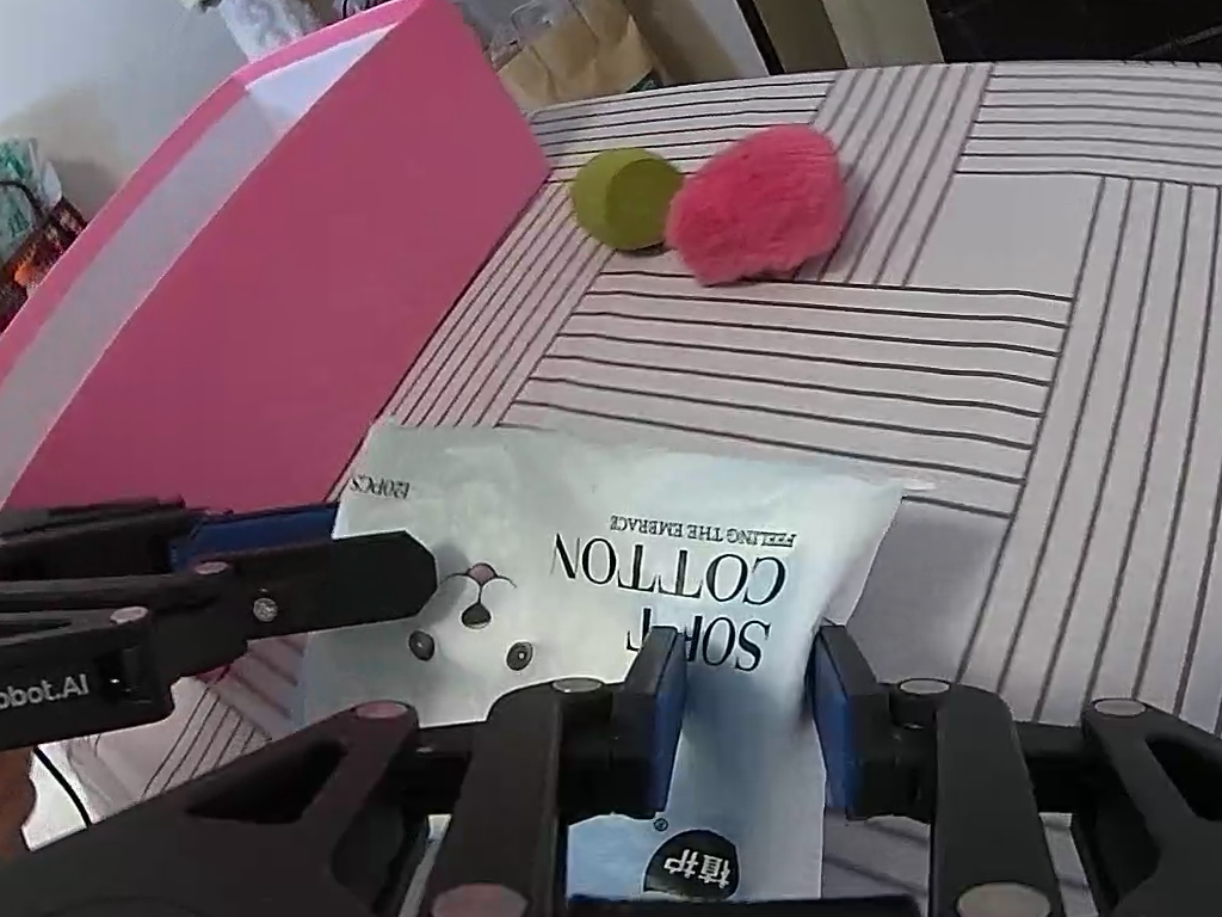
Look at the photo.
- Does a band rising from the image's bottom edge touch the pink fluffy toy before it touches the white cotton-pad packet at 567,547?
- No.
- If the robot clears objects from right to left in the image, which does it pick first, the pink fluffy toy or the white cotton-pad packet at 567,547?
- The pink fluffy toy.
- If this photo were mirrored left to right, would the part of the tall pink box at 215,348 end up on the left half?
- No.
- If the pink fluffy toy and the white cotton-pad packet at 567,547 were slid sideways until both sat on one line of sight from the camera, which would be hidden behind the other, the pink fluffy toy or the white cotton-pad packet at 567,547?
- The pink fluffy toy.
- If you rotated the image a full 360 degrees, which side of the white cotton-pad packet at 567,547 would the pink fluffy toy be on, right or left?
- Right.
